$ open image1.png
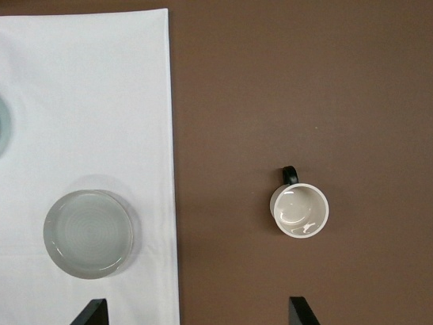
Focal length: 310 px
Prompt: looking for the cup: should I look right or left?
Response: Right.

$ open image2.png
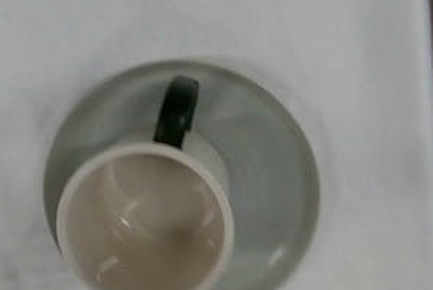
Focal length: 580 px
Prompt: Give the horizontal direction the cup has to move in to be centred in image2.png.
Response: Right.

